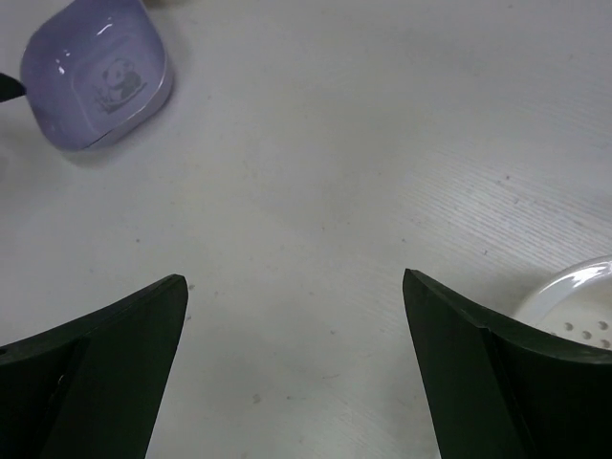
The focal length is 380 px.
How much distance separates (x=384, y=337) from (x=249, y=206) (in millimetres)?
153

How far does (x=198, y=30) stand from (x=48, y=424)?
36.9cm

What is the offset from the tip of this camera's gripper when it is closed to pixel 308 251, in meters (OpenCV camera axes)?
(0.006, -0.003, 0.157)

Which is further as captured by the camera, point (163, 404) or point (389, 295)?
point (163, 404)

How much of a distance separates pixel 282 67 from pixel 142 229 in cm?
19.2

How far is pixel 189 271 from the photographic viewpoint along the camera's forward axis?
32.8cm

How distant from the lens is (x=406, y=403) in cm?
27.6

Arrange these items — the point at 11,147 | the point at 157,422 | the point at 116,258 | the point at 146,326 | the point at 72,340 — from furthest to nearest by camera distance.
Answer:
the point at 11,147 > the point at 116,258 > the point at 157,422 > the point at 146,326 > the point at 72,340

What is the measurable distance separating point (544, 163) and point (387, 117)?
0.120 metres

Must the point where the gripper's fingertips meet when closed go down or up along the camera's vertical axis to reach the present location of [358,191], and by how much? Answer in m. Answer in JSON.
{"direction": "up", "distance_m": 0.052}

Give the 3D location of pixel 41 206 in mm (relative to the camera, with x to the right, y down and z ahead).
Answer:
(-267, -26, 375)

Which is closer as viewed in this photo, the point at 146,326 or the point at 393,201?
the point at 146,326

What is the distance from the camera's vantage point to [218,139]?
336 millimetres

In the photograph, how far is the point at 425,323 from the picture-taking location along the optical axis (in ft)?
0.406

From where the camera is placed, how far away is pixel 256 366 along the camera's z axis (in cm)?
30.5

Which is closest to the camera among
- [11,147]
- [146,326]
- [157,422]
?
[146,326]

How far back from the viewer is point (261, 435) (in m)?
0.298

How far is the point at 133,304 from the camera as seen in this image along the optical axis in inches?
4.25

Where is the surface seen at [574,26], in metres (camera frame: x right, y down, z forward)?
(0.199, -0.154, 0.279)

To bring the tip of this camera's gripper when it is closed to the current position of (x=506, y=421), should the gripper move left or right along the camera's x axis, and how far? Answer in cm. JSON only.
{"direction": "right", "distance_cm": 4.4}

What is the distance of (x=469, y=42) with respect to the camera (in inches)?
11.63

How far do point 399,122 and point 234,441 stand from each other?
0.945 ft

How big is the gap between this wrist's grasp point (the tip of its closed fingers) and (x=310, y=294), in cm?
15.6

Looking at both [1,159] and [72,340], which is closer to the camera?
[72,340]

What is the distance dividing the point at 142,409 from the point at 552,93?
32.4 cm

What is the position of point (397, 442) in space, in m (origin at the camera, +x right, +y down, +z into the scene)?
(0.065, 0.154, 0.275)

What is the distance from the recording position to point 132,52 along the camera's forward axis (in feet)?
1.200
